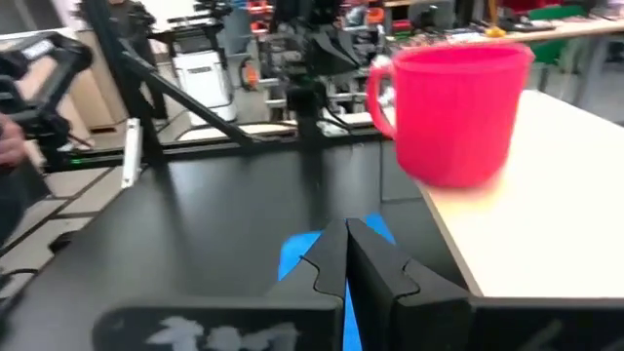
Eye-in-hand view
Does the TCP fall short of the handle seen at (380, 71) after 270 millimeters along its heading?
No.
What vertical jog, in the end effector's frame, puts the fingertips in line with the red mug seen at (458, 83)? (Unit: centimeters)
Up: 4.3 centimeters.
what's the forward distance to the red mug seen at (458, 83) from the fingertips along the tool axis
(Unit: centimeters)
Approximately 9.8 centimeters.
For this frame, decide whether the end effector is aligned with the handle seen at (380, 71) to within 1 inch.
No.
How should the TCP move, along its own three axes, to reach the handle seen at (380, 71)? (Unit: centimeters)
Right: 4.7 centimeters, up: 4.6 centimeters and forward: 19.3 centimeters.
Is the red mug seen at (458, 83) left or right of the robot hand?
Right.
